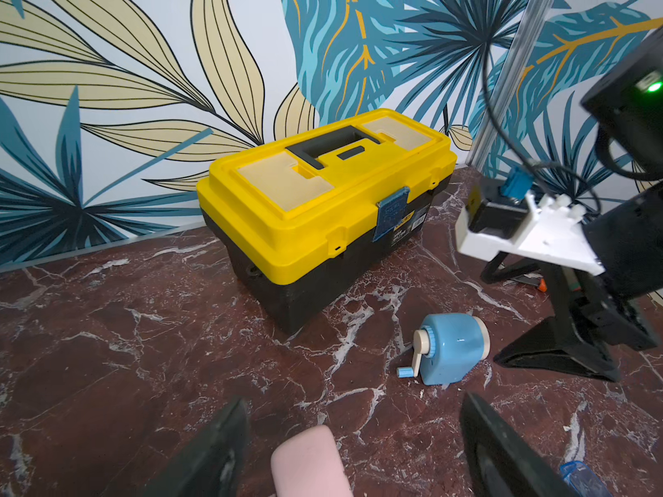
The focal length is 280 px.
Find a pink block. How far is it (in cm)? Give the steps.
Location: (306, 464)
Opposite edges: (274, 481), (340, 459)
Span in pixels = √((340 - 274)² + (481 - 459)²) = 70 px
Physical span ≈ 5.3 cm
Distance from the camera = focal length × physical span / span in pixels = 280 × 5.3 / 70 = 21.2 cm
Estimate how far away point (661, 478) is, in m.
0.319
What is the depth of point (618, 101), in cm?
15.6
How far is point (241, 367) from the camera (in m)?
0.345
